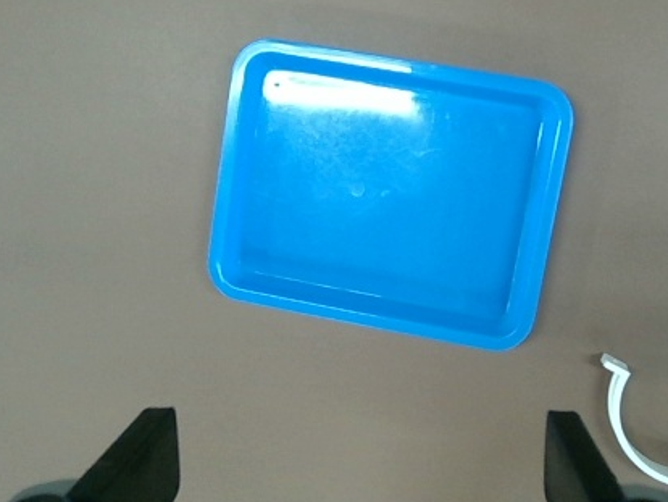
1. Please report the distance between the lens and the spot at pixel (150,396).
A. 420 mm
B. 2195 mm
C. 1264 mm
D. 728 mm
D
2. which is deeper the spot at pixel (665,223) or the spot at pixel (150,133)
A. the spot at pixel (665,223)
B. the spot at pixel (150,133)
B
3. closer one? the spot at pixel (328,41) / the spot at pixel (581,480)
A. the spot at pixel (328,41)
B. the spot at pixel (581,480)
B
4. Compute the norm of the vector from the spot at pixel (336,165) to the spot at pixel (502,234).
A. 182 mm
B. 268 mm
A
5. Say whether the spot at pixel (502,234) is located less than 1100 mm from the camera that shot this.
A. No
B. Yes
B
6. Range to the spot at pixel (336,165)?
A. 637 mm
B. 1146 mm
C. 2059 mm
A
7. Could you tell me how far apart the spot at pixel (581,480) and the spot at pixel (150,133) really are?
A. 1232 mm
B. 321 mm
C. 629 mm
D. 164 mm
C
